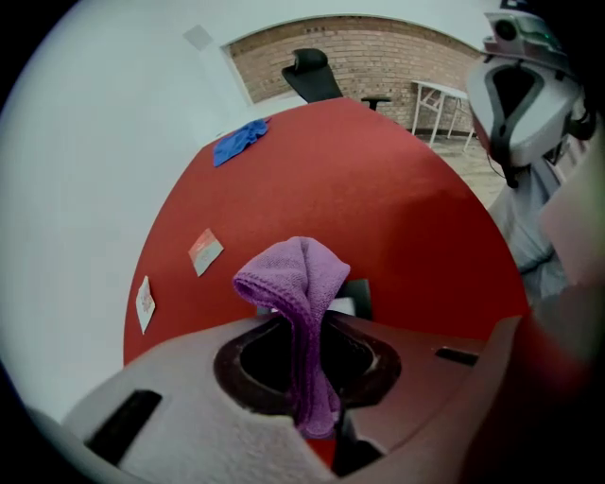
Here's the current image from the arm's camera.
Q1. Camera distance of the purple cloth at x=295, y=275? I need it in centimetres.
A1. 9.7

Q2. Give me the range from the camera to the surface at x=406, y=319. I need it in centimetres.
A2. 11.1

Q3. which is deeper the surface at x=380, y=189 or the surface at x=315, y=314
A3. surface at x=380, y=189

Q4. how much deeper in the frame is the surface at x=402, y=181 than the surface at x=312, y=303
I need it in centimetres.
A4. 9.4

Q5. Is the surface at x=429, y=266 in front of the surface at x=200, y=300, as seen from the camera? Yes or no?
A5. Yes.

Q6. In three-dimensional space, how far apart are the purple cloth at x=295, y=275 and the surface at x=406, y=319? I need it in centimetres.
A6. 11.9

